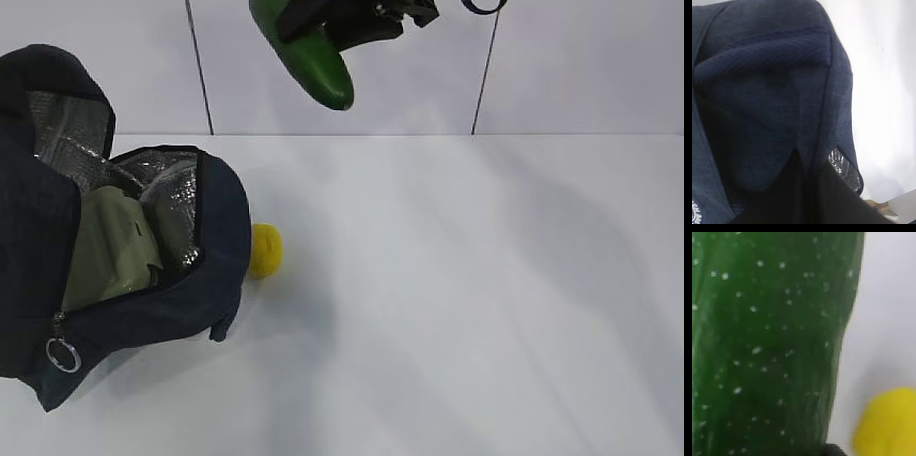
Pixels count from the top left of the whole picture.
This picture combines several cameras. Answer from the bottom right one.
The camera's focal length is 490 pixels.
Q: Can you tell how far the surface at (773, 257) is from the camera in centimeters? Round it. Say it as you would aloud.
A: Nine centimetres.
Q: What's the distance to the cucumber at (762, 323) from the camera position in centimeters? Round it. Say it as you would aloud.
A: Nine centimetres.
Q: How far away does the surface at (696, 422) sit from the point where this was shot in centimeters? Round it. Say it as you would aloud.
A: Nine centimetres.
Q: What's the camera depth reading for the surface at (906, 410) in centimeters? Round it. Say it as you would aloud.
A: Thirty-four centimetres.
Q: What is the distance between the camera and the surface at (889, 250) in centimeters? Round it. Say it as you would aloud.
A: Forty-one centimetres.
